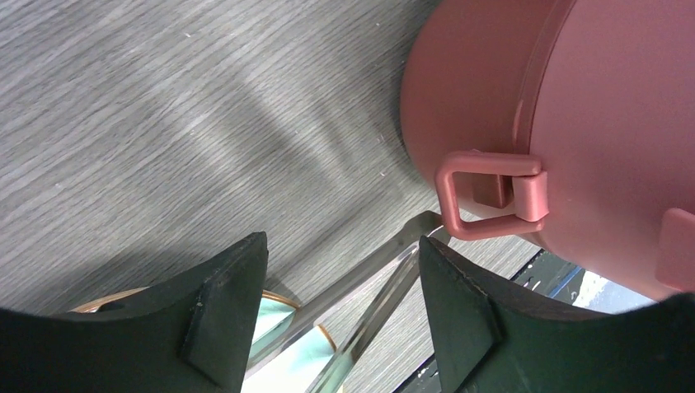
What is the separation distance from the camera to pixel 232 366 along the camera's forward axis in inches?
4.13

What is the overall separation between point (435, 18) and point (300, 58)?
0.230 feet

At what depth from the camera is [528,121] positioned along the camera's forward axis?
0.122 metres

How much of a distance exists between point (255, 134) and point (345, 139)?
0.169 feet

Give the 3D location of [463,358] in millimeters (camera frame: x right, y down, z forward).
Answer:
(30, 43, 93)

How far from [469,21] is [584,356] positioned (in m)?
0.142

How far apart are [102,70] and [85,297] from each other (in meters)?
0.106

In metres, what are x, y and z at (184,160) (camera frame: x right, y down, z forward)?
(-0.078, -0.017, 0.169)

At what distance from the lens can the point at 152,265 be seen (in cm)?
17.7

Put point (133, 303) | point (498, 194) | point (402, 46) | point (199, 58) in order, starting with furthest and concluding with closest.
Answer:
point (402, 46) > point (199, 58) > point (498, 194) > point (133, 303)

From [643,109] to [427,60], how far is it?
0.322 ft

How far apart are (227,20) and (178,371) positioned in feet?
0.480

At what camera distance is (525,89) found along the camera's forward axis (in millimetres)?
121

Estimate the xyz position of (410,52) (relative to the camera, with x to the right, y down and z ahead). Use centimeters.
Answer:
(3.5, -7.9, 19.4)

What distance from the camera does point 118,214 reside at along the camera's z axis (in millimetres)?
164

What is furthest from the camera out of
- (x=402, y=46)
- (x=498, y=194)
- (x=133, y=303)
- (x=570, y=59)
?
(x=402, y=46)

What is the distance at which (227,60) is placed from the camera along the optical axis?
0.165 metres

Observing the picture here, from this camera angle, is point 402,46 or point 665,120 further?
point 402,46

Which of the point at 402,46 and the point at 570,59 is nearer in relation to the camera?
the point at 570,59

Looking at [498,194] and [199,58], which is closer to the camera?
[498,194]

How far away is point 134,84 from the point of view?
0.151m

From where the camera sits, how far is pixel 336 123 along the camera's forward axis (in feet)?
0.656

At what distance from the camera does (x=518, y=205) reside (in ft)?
0.431
